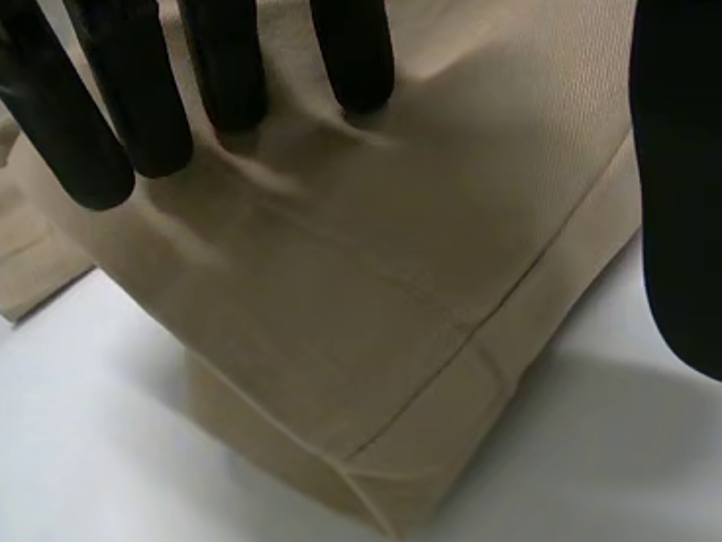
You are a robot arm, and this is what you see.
The point at (32, 297) appears at a camera distance of 314 mm.
distance from the point at (61, 423) to the point at (191, 539) is roughly 89 mm
Seen from the camera, the point at (120, 340) lies further off than the point at (112, 523) by about 67 mm.
Measured from the camera, the point at (206, 513) is 176 mm away.
In this photo, of the point at (61, 423) and the point at (108, 301), the one closer to the camera is the point at (61, 423).
The image puts the point at (191, 539) at a depth of 172 mm.
As the crow flies, the point at (32, 297) to the point at (206, 513) is 177 mm.
